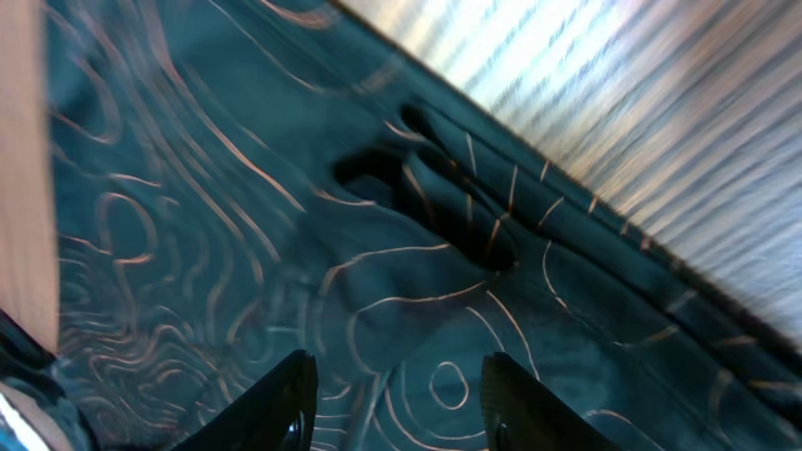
The gripper needs to line up with the fabric seen at x=307, y=208; what side-to-side move does that take?

0.035 m to the left

Vertically, in the tool's frame, how far is it from the tool tip's line to the fabric seen at x=307, y=208?

0.011 m up

Tell me the distance between the camera and the fabric seen at x=307, y=208.

Approximately 0.157 m

